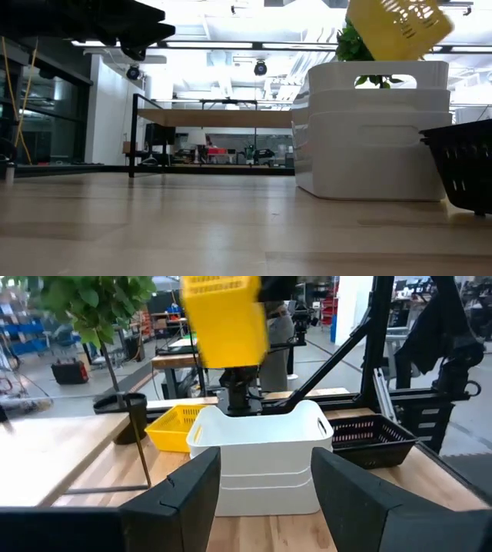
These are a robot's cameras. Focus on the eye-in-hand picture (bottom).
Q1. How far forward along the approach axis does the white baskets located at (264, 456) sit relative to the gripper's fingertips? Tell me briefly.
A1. Around 18.8 cm forward.

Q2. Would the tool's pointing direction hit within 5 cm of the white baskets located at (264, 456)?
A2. No.

